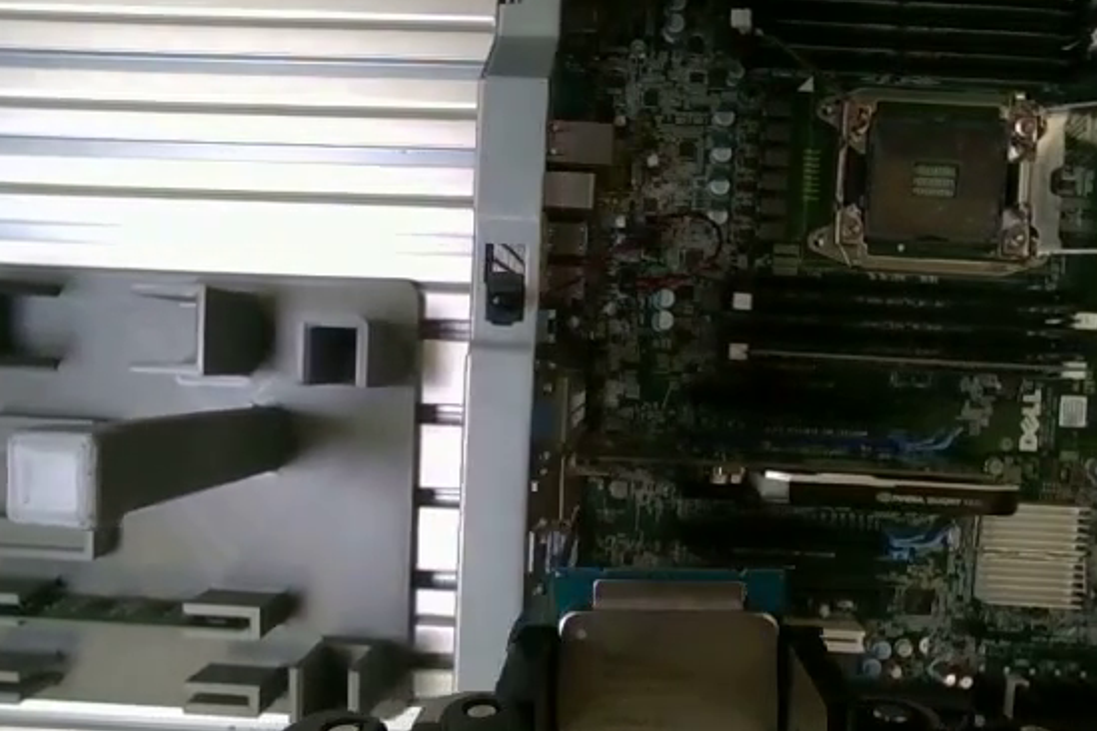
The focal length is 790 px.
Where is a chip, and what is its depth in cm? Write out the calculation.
Pixel: (934, 154)
Opposite edges: (868, 173), (1008, 173)
Size in the image = 1008 - 868 = 140 px
Physical size ~ 5.9 cm
Distance from the camera = focal length * physical size / size in the image = 790 * 5.9 / 140 = 33.3 cm
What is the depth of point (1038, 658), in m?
0.346
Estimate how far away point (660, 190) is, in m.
0.339
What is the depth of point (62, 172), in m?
0.370
